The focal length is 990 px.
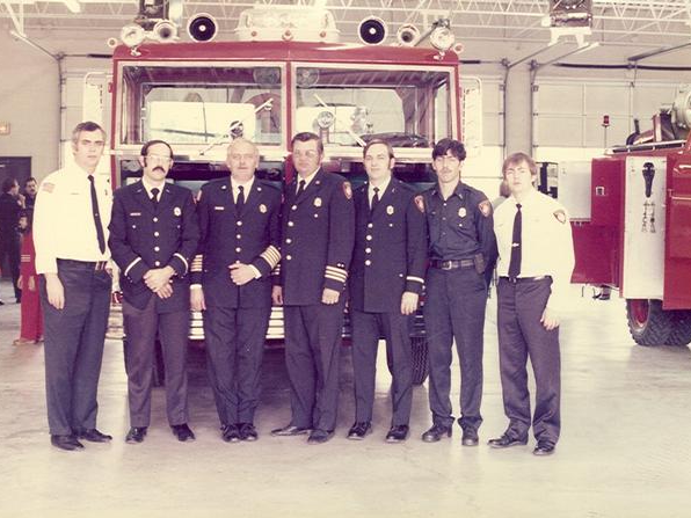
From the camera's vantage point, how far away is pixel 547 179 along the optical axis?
14875 mm

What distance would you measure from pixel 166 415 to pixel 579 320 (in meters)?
7.49

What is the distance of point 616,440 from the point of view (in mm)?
6039

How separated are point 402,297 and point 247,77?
213 cm

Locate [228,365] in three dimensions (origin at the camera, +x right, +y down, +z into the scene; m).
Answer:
(-0.69, 0.64, 5.91)

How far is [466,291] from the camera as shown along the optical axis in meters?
5.71

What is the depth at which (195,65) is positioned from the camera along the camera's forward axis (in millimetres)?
6836

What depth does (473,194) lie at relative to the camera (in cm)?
578

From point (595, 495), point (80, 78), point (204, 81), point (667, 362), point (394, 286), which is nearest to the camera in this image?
point (595, 495)

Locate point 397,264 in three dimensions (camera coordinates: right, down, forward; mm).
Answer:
(302, 34, 5797)

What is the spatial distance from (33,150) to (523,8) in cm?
1168

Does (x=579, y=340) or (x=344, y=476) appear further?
(x=579, y=340)

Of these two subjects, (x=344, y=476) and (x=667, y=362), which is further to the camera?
(x=667, y=362)

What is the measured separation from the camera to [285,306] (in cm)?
588

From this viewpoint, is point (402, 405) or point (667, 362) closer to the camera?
point (402, 405)

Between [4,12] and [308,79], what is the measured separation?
55.5 ft

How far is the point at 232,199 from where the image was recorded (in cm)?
582

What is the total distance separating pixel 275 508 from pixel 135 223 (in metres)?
1.96

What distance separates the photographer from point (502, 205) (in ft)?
18.9

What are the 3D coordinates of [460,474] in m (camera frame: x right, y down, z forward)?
(0.60, 1.13, 5.17)

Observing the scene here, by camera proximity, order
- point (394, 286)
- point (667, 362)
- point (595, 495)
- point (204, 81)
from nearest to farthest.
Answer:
point (595, 495), point (394, 286), point (204, 81), point (667, 362)

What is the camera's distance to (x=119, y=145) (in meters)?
6.77

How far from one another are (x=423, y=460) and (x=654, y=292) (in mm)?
4761
